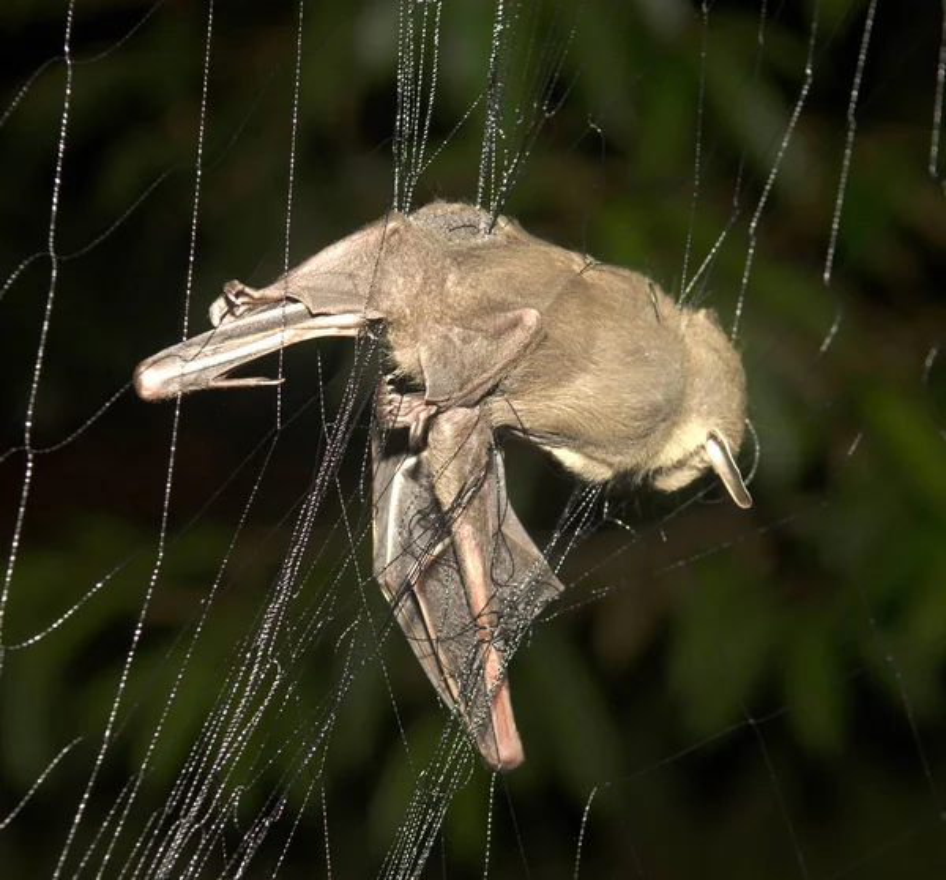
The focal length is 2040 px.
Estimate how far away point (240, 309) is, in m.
0.313
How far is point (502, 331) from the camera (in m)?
0.322
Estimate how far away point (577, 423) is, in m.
0.342
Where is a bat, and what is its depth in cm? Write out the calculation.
Position in the image: (480, 387)
Endpoints: (295, 268), (749, 505)
Apparent size = √((749 − 295)² + (505 − 268)²) = 512 px
Physical size ≈ 8.5 cm
Depth = focal length × physical size ÷ apparent size = 2040 × 8.5 ÷ 512 = 33.9 cm
